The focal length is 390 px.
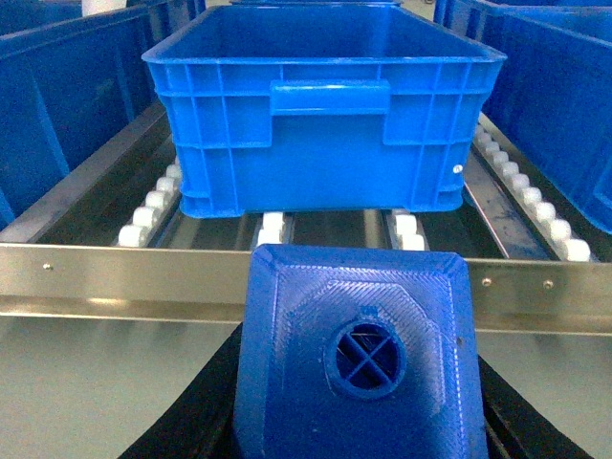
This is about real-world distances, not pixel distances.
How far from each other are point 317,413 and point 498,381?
35 mm

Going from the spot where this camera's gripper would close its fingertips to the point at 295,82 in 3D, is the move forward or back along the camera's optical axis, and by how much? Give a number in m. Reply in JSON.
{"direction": "forward", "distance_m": 0.221}

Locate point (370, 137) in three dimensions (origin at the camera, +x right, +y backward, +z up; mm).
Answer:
(53, -364, 96)

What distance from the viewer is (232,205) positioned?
1.324 feet

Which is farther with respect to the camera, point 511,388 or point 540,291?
point 540,291

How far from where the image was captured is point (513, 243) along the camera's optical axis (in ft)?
1.171

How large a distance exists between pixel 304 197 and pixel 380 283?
345 millimetres

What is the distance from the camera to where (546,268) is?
0.343 meters

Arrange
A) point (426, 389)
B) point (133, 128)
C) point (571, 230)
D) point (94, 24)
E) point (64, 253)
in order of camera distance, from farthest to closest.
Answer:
point (133, 128) → point (94, 24) → point (571, 230) → point (64, 253) → point (426, 389)

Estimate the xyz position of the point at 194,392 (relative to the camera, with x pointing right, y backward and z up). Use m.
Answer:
(-0.021, -0.067, -0.027)

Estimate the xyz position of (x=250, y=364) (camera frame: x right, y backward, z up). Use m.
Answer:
(-0.011, -0.065, -0.021)

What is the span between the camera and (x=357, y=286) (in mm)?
67

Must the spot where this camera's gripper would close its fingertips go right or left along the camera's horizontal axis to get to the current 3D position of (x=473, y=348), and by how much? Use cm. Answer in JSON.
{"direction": "right", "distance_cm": 1.9}

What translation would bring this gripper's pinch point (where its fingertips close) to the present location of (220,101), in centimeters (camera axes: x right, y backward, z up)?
(-9.0, -23.3, 14.2)

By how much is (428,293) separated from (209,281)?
312mm

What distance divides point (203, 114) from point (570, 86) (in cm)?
43.6

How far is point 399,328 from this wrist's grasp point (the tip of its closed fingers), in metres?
0.036

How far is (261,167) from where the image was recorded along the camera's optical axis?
379 millimetres

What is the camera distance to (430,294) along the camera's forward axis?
0.220 ft

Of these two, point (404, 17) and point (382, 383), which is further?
point (404, 17)

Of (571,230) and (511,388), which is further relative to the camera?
(571,230)

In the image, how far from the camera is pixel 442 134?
1.205ft

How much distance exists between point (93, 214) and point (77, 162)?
92mm

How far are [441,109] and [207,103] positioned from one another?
209 millimetres

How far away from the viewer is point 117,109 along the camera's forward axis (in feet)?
1.876

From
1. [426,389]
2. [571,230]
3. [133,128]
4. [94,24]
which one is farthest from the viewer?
[133,128]

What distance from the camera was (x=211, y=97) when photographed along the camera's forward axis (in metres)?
0.331
